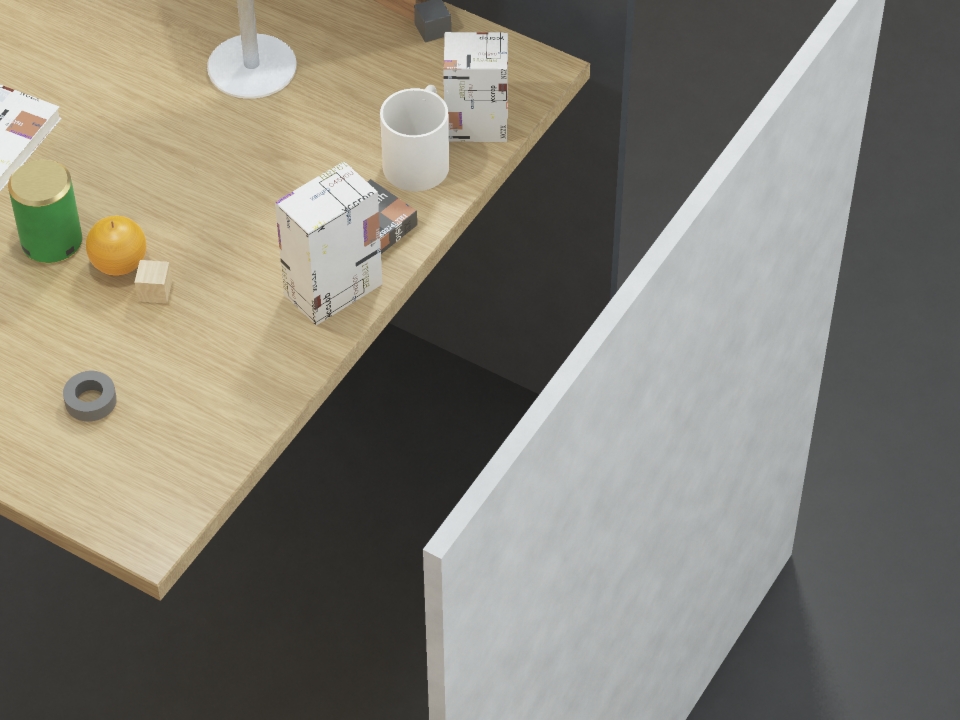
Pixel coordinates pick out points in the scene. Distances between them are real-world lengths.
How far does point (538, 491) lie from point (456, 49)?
2.496 ft

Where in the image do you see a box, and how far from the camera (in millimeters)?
(476,86), 3015 millimeters

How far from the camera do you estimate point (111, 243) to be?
2907mm

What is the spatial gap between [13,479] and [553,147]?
3.383ft

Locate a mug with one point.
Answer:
(415, 139)

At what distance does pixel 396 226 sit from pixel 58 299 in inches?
16.16

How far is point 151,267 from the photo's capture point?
9.572ft

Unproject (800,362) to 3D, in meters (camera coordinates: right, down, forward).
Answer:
(0.419, 0.003, 3.238)

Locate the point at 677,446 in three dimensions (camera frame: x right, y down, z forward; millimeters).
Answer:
(228, 100, 2860)

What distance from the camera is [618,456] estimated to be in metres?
2.657

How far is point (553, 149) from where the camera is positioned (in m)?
3.470

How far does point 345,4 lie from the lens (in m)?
3.248

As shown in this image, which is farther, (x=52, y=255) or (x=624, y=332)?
(x=52, y=255)

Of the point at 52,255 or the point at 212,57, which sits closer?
the point at 52,255

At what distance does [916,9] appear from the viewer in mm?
4464

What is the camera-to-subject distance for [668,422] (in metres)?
2.780

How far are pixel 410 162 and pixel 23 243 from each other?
474mm

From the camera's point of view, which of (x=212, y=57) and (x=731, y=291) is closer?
(x=731, y=291)

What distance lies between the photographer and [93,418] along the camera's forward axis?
2816 mm
